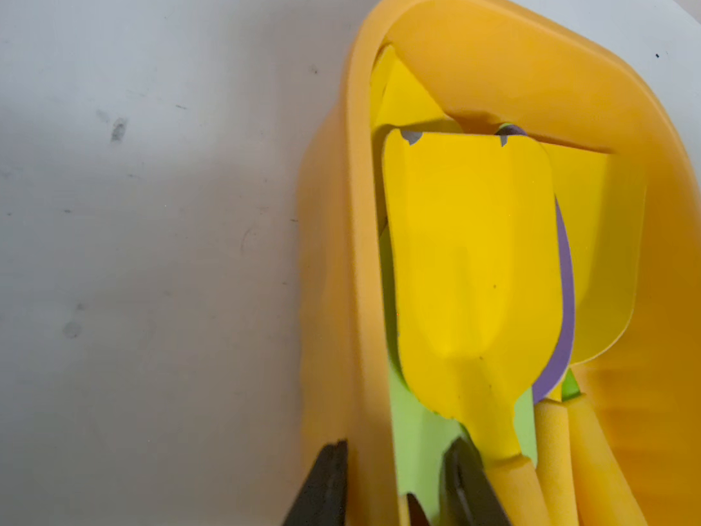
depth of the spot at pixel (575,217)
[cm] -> 16.0 centimeters.
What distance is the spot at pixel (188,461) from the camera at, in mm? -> 125 millimeters.
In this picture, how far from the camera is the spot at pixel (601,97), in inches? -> 5.9 inches.
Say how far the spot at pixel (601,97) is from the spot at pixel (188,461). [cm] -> 17.6 centimeters.
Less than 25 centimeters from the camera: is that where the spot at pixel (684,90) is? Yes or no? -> No.
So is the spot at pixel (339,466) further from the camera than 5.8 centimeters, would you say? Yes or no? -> Yes.
